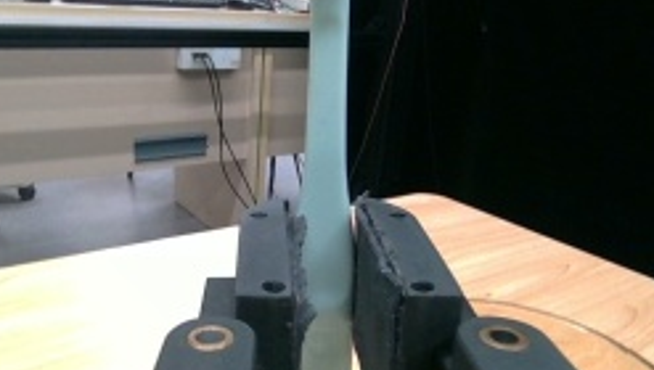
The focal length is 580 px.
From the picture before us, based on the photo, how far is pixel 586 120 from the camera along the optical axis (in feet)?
4.285

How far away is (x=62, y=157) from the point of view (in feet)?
4.567

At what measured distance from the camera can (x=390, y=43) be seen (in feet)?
4.767

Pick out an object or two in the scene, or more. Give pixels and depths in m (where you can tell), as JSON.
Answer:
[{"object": "pale mint-green plastic toothbrush", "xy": [327, 138], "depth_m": 0.109}, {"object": "round glass cup", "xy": [618, 363]}]

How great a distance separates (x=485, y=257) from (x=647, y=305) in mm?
112

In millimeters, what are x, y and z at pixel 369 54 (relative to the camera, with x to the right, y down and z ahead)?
(103, -332, 1506)

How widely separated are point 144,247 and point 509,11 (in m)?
1.249

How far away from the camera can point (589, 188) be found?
4.323 ft

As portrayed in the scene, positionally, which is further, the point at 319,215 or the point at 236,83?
the point at 236,83

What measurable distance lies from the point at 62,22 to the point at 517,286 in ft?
3.162

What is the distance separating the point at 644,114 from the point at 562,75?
0.661 ft

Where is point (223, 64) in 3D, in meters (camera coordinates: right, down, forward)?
(-0.284, -0.326, 1.561)

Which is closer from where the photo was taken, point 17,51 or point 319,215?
point 319,215

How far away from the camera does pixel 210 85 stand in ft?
5.143

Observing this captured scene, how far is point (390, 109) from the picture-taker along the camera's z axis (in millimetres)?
1514

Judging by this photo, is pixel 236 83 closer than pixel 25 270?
No

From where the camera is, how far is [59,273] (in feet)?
1.215

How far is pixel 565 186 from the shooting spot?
136.5 centimetres
